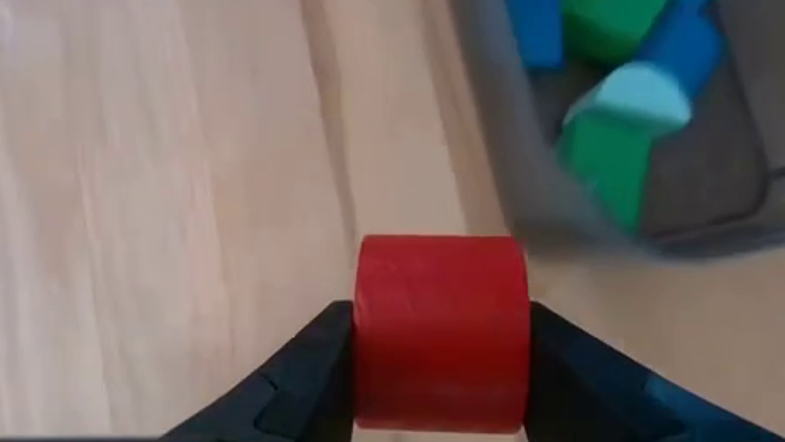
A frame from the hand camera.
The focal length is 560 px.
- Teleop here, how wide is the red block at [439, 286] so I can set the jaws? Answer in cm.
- 3 centimeters
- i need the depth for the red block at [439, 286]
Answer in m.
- Looks like 0.09 meters.
